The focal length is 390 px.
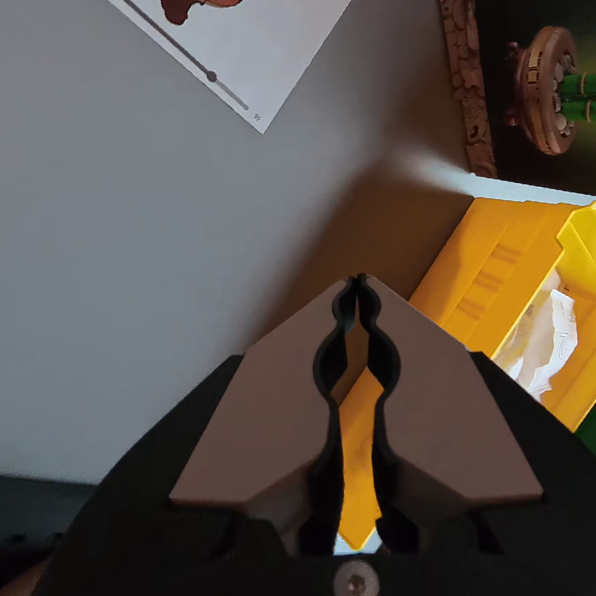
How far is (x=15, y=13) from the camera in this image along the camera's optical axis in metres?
0.181

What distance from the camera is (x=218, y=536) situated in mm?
61

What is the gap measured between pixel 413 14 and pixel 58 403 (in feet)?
1.021

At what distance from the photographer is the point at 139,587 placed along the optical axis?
0.056m

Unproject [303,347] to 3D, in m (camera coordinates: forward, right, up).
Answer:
(0.099, 0.003, -0.013)

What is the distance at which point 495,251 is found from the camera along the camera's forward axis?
266 mm

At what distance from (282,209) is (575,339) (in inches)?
11.87

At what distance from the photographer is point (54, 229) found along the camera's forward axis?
214mm

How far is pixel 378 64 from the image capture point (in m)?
0.240

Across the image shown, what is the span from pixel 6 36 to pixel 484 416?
22.6 cm

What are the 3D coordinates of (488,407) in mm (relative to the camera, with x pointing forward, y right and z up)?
(74, 40, -23)

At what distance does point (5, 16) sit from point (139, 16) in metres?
0.049

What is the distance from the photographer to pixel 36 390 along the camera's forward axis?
239mm

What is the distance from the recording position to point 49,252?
0.217 m
